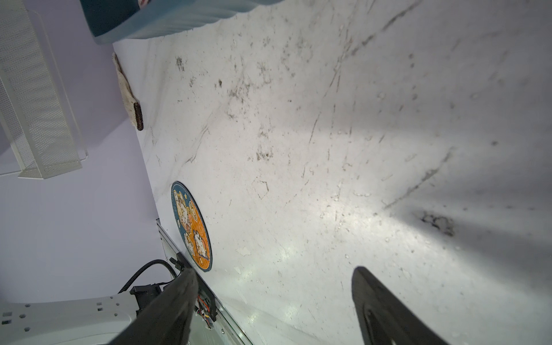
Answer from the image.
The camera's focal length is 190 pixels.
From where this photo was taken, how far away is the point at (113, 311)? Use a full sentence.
The camera is separated from the point at (113, 311) by 33.4 cm.
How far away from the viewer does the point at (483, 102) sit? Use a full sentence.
The z-distance from the camera to the point at (483, 102) is 7.7 cm.
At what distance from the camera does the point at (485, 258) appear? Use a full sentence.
The z-distance from the camera to the point at (485, 258) is 8.8 cm.
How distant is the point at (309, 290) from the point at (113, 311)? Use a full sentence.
The direct distance between the point at (113, 311) and the point at (309, 290) works out to 36.7 cm.
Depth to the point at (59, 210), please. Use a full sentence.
Along the camera's viewing axis, the point at (59, 210) is 53.0 cm out.
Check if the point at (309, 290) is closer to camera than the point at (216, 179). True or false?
true
